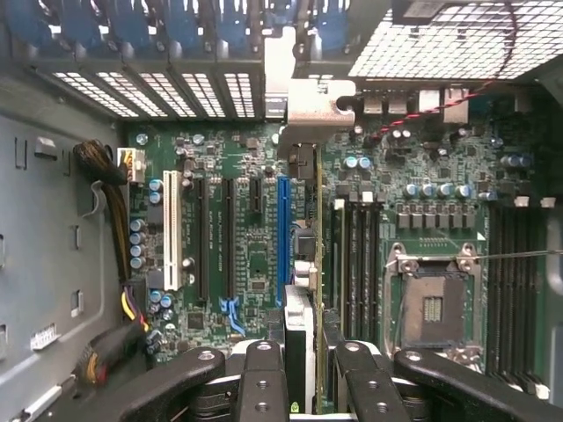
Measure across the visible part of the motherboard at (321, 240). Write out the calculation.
True size ~ 31.7 cm
Edge pixels: (131, 245), (543, 235)
Apparent size = sqrt((543 - 131)**2 + (245 - 235)**2) = 412 px
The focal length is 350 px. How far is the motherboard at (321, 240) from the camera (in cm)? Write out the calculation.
Distance from the camera = focal length * true size / apparent size = 350 * 31.7 / 412 = 26.9 cm
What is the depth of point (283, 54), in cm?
15.2
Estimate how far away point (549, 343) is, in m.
0.267
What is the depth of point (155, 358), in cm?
26.1
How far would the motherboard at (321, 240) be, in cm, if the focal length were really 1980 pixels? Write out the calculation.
Distance from the camera = focal length * true size / apparent size = 1980 * 31.7 / 412 = 152.3 cm
